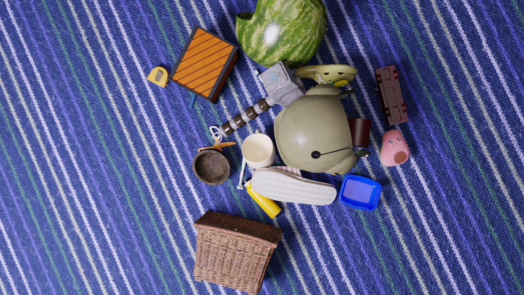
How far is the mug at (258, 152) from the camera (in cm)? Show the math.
Edges: (257, 130), (257, 169)
Physical span ≈ 12.0 cm
Span in pixels = 169 - 130 = 39 px
Focal length ≈ 380 px
Distance from the camera = focal length · physical span / span in pixels = 380 · 12.0 / 39 = 116.9 cm
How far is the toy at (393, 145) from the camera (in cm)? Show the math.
Edges: (395, 129), (395, 166)
Physical span ≈ 10.9 cm
Span in pixels = 166 - 129 = 37 px
Distance from the camera = focal length · physical span / span in pixels = 380 · 10.9 / 37 = 111.9 cm
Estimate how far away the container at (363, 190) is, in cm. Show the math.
Edges: (340, 187), (379, 198)
Physical span ≈ 12.1 cm
Span in pixels = √((379 - 340)² + (198 - 187)²) = 41 px
Distance from the camera = focal length · physical span / span in pixels = 380 · 12.1 / 41 = 112.1 cm
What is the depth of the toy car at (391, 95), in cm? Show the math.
Edges: (383, 67), (397, 123)
Physical span ≈ 17.3 cm
Span in pixels = √((397 - 383)² + (123 - 67)²) = 58 px
Distance from the camera = focal length · physical span / span in pixels = 380 · 17.3 / 58 = 113.3 cm
